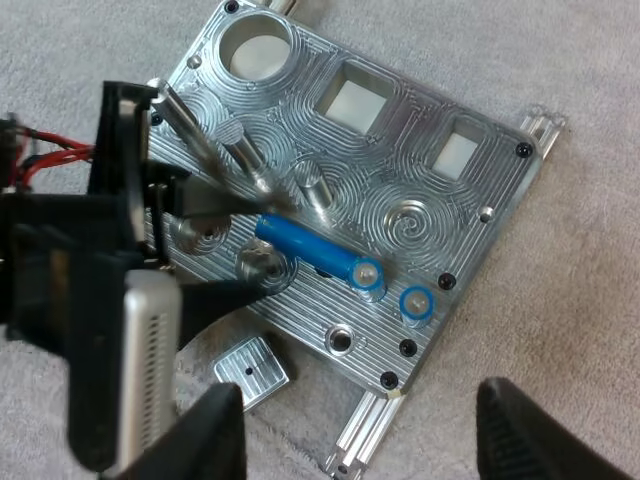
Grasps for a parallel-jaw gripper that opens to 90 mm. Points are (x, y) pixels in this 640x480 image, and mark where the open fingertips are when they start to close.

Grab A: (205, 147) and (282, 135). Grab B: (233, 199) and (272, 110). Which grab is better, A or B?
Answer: A

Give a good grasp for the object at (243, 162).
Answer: [[218, 170], [269, 135]]

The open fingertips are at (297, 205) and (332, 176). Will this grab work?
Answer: Yes

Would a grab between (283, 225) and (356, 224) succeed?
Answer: No

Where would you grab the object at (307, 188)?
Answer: [[280, 192], [352, 190]]

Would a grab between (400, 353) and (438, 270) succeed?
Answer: Yes

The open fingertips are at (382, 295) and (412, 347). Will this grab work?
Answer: No

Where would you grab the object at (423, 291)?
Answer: [[409, 336], [421, 283]]

